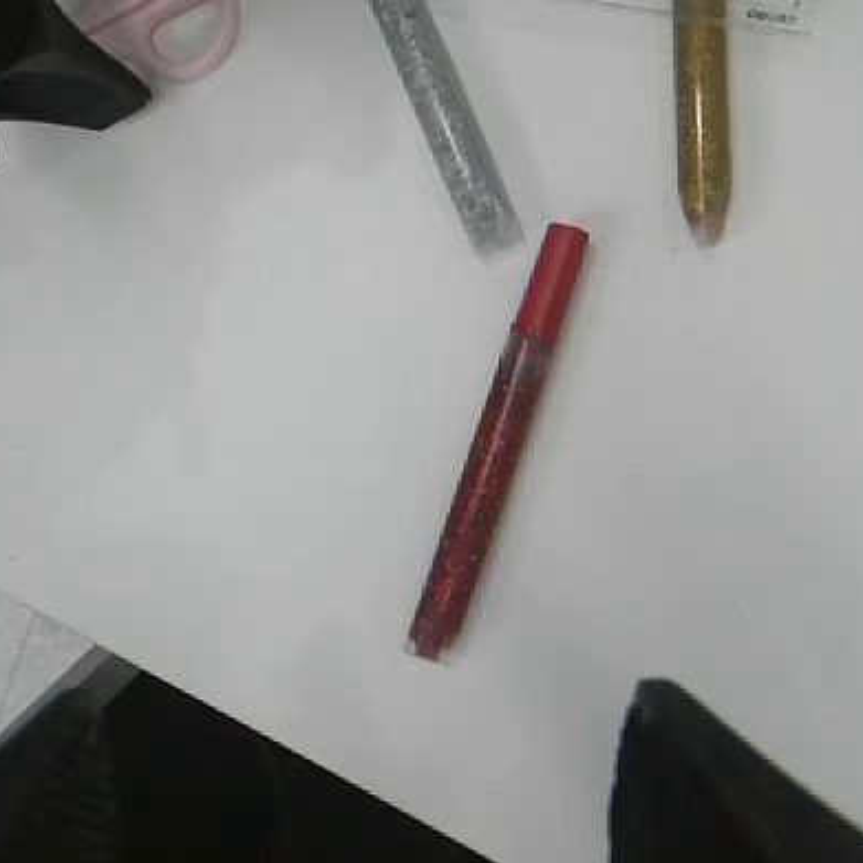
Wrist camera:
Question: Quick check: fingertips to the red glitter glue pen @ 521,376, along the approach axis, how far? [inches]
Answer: 7.5 in.

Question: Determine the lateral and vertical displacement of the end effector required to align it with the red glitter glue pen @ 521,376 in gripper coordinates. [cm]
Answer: Right 5.0 cm, then down 2.5 cm.

